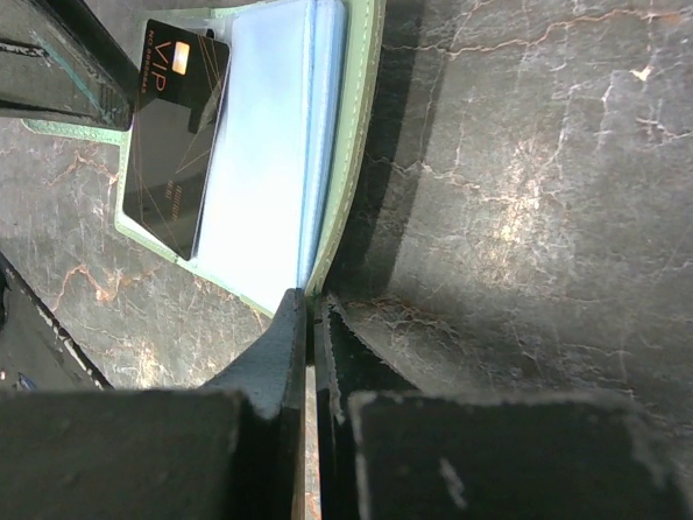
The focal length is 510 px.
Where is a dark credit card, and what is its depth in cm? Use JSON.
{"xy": [184, 58], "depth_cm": 17.9}
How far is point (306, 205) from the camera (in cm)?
14.6
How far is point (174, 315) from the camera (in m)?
0.227
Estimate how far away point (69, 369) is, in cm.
31.8
